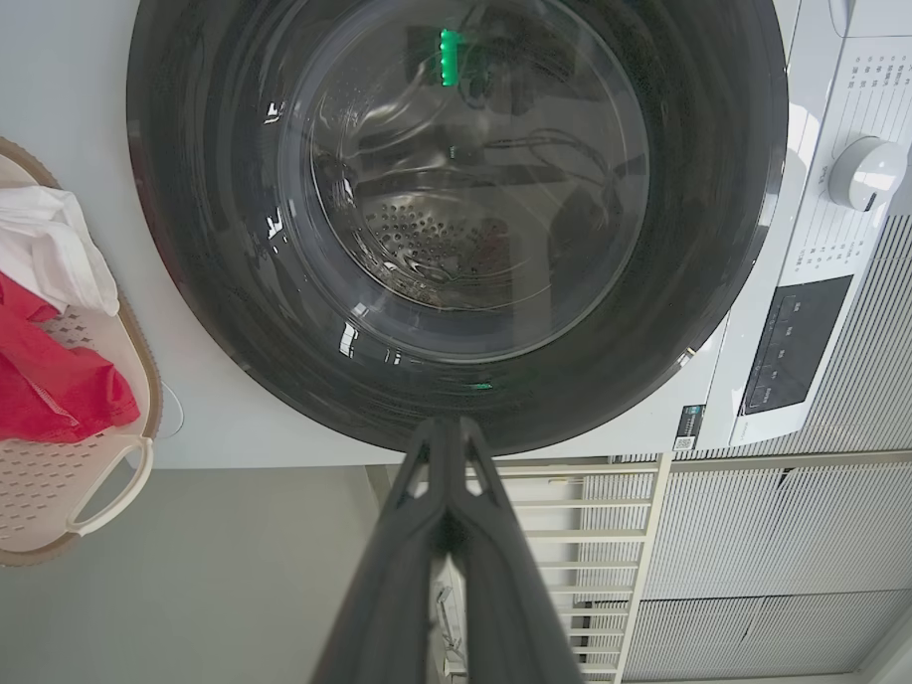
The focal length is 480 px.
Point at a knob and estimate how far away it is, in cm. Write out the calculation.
Position in the image: (870, 167)
Opposite edges: (855, 210), (879, 138)
Apparent span = √((879 - 855)² + (210 - 138)²) = 76 px
Physical span ≈ 5.4 cm
Depth = focal length · physical span / apparent span = 480 · 5.4 / 76 = 34.1 cm
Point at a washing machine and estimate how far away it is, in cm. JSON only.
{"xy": [344, 187], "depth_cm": 41.7}
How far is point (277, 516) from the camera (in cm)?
109.4
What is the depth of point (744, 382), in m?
0.499
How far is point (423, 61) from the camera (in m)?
0.362
